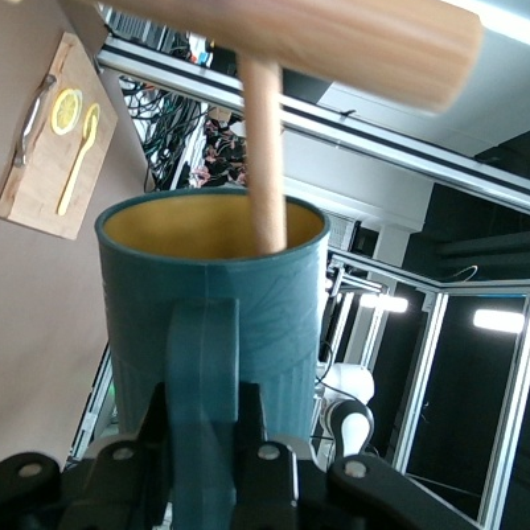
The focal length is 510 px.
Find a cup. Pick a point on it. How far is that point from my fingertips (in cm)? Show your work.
Where the fingertips would meet: pixel (207, 412), depth ~ 16.4 cm
Cup: pixel (206, 317), depth ~ 13.7 cm
Ahead = object depth - fingertip depth = 13.7 - 16.4 = -2.7 cm
Right of the fingertips ~ 0.2 cm
Down from the fingertips ~ -3.6 cm
Distance = sqrt(ahead**2 + right**2 + down**2) = sqrt((-2.7)**2 + 0.2**2 + (-3.6)**2) = 4.5 cm
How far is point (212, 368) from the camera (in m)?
0.128
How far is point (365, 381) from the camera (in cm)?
124.7
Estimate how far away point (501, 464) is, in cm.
127.5
